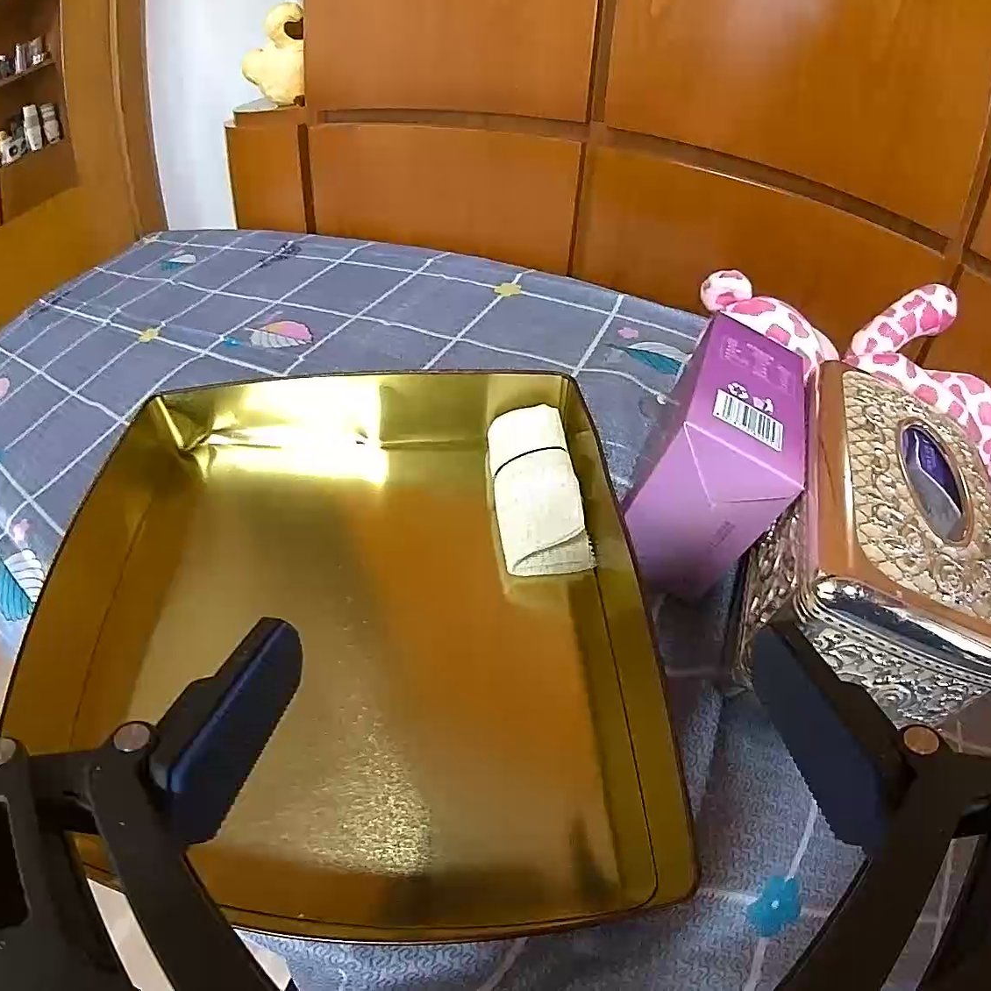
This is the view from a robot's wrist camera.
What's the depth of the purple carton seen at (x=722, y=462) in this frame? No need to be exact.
About 21 cm
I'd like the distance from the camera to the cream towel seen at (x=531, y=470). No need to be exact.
About 29 cm
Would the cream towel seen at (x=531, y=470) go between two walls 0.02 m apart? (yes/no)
No
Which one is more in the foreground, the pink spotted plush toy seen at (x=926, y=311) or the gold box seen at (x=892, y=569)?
The gold box
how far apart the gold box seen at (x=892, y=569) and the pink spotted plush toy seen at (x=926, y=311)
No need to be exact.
About 24 cm
